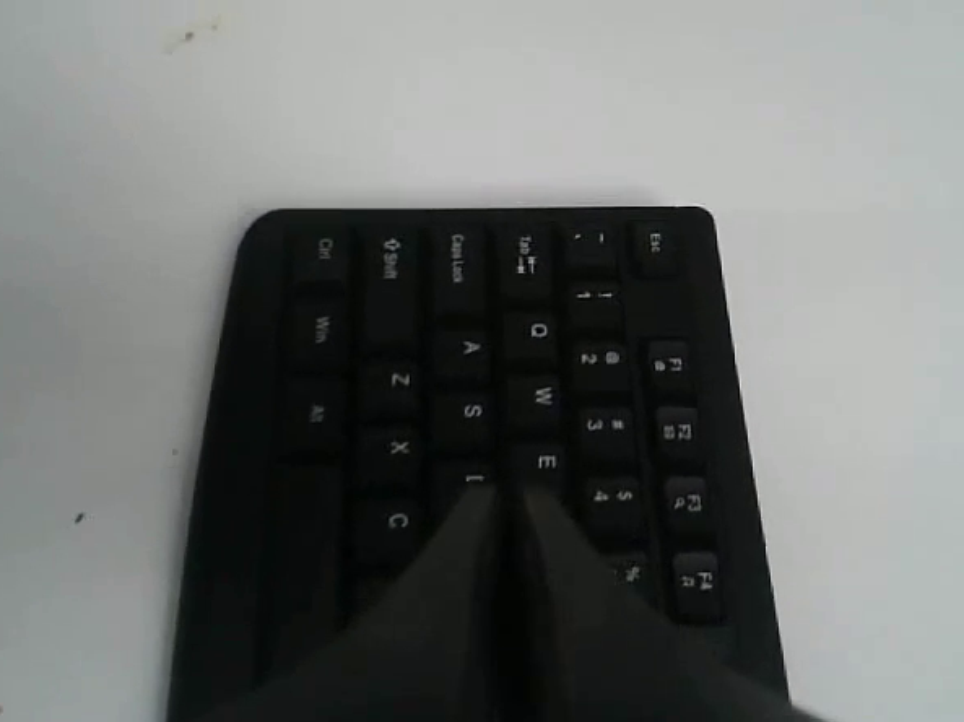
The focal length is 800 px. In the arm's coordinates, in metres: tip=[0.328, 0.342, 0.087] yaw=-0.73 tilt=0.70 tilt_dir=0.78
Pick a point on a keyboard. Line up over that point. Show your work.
Keyboard: pixel (416, 356)
Spot straight below the gripper: (474, 607)
Error right in the image ≈ -0.018 m
Error up in the image ≈ 0.064 m
Image right, in the arm's axes = (cos(yaw), sin(yaw)) = (cos(-0.73), sin(-0.73)) = (0.745, -0.667)
Image up, in the arm's axes = (-sin(yaw), cos(yaw)) = (0.667, 0.745)
Move = error right × image right + error up × image up = -0.018 × (0.745, -0.667) + 0.064 × (0.667, 0.745) = (0.029, 0.060) m
Goal = tip + move = (0.328, 0.342) + (0.029, 0.060) = (0.357, 0.402) m
Distance to move = √(0.029² + 0.060²) = 0.067 m
Lined up before moving (within 0.02 m)? 0.067 ≥ 0.02, so no
